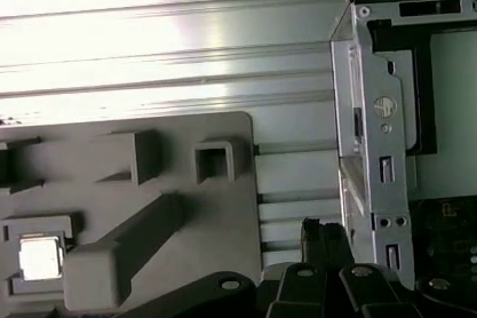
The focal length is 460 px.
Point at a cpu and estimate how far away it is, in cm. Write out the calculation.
Location: (38, 256)
Edges: (40, 236), (40, 279)
Span in the image = 279 - 236 = 43 px
True span ≈ 3.4 cm
Depth = focal length · true span / span in the image = 460 · 3.4 / 43 = 36.4 cm
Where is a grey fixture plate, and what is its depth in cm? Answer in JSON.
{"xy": [113, 193], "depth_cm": 36.2}
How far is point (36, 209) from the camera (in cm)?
36.3
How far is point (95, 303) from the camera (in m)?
0.22
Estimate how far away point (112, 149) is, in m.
0.36
